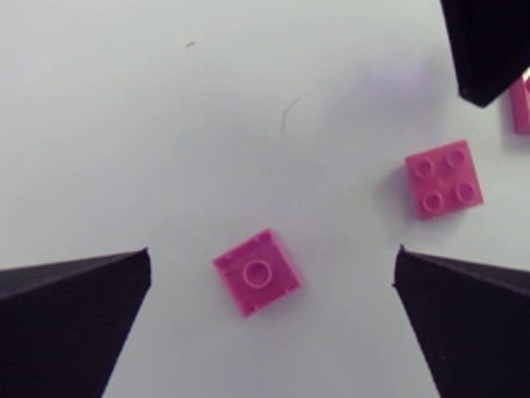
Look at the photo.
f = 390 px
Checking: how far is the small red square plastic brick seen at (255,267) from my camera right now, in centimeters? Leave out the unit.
17.7
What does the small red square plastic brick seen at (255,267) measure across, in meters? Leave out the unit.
0.032
